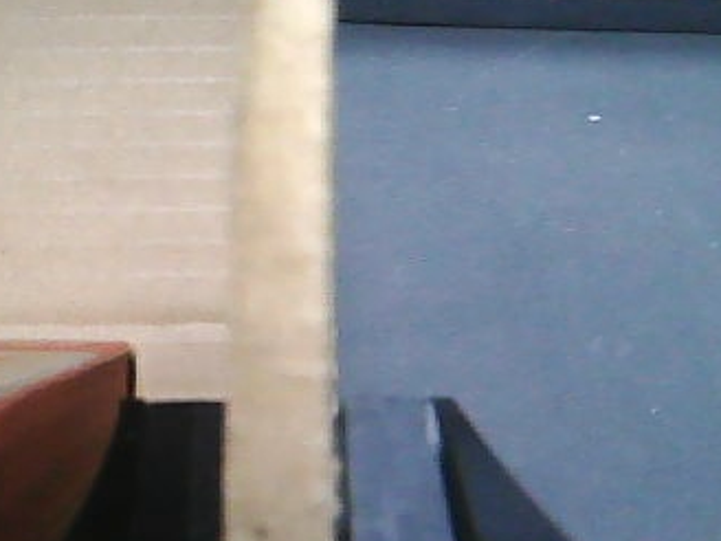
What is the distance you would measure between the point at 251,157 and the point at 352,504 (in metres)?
0.034

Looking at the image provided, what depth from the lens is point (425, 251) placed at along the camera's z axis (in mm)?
670

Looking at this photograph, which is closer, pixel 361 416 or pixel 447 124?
pixel 361 416

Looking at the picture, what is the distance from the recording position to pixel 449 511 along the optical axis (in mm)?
94

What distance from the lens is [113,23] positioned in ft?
0.864

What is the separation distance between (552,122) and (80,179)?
49.2 cm

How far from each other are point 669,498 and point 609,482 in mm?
29

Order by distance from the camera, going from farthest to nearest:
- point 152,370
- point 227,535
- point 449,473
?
1. point 152,370
2. point 449,473
3. point 227,535

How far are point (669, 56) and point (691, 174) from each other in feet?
0.315

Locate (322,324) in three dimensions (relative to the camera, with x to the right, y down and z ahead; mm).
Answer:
(-3, 4, 73)

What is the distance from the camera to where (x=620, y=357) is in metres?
0.624

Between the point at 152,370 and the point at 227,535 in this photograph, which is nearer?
the point at 227,535

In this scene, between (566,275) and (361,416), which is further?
(566,275)

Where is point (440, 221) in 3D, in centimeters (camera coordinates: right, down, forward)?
(5.0, -3.1, 67.8)

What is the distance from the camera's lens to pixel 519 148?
70.0 cm

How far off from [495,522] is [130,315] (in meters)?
0.182

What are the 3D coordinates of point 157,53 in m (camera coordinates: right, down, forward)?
(-0.051, -0.054, 0.265)

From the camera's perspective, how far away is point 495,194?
68.5 centimetres

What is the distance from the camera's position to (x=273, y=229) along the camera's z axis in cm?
7.3

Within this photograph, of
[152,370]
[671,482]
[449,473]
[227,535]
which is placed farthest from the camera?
[671,482]

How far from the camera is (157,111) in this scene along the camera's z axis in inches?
10.46

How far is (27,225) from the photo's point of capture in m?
0.260

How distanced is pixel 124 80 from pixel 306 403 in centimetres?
20.6
